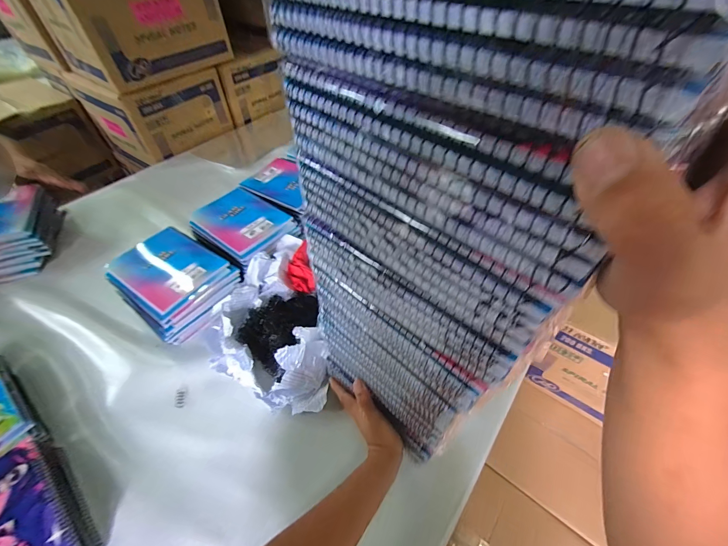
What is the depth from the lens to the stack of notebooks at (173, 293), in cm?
63.7
